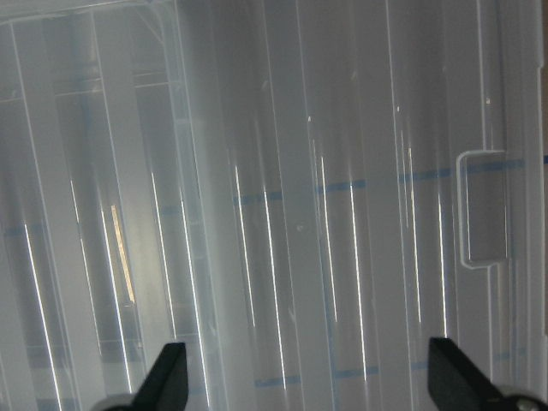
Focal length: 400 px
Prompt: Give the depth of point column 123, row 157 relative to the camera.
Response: 47.2cm.

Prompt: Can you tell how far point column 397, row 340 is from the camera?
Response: 50.2cm.

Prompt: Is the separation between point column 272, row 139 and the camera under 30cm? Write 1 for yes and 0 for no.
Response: 0

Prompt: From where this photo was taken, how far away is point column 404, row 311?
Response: 49.6cm.

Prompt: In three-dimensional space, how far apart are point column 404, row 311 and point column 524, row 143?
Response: 24.5cm.

